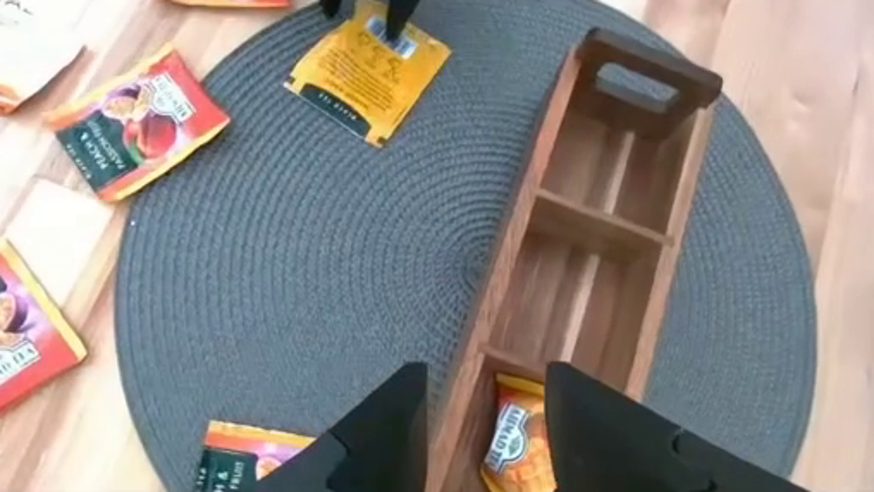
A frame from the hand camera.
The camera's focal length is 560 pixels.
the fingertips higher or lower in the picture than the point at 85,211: lower
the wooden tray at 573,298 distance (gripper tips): 7.4 in
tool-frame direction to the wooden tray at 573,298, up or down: down
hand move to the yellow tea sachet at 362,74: 2.1 in to the left, 2.5 in up, 9.3 in forward
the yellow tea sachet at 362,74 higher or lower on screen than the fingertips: higher
